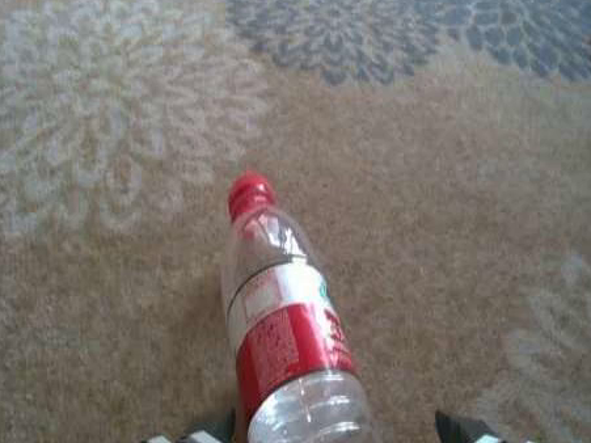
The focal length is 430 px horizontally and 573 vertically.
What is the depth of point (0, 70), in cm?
40.8
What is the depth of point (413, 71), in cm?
48.9
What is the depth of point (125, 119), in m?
0.386
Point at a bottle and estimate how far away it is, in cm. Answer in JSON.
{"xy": [304, 403], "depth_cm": 19.1}
